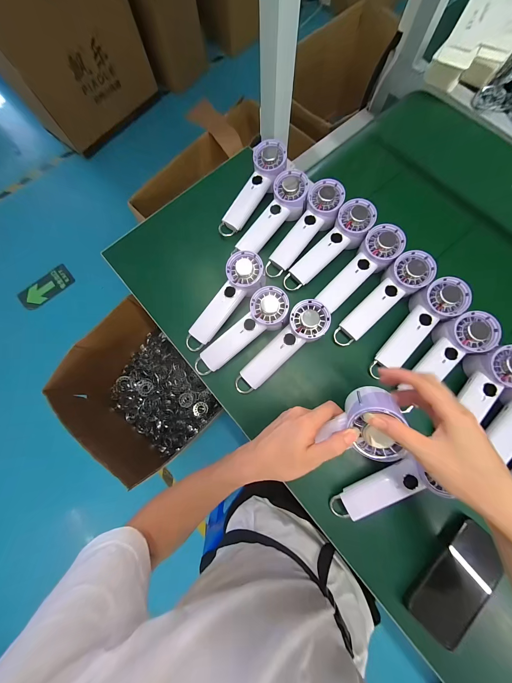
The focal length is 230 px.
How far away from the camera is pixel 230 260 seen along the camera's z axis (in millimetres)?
397

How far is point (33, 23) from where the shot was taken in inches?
44.66

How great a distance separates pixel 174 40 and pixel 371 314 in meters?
2.359

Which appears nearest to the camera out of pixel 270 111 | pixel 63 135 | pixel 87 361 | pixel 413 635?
pixel 413 635

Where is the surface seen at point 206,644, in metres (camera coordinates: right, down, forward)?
(-0.040, 0.247, 0.189)

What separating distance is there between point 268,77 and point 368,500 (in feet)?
2.210

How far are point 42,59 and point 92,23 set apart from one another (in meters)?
0.346

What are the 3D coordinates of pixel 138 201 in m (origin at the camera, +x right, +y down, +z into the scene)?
(-0.487, -0.582, 0.965)

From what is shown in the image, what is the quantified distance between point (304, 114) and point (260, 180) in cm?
91.2

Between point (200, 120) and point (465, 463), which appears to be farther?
point (200, 120)

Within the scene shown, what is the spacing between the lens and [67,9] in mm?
1185

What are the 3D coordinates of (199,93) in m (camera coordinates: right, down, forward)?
(-0.448, -1.967, 1.841)

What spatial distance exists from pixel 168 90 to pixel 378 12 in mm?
1429

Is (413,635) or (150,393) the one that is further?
(150,393)

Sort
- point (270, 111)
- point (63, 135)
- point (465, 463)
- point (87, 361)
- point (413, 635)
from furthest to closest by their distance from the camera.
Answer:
point (63, 135), point (87, 361), point (270, 111), point (413, 635), point (465, 463)

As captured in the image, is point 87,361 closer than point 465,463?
No

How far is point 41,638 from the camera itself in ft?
0.525

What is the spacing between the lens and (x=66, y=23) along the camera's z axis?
3.970 feet

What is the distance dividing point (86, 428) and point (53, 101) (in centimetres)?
187.1

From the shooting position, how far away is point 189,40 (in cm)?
158.3

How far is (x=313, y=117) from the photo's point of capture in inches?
39.58

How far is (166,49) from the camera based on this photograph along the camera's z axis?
5.061ft

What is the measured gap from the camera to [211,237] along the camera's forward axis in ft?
1.863
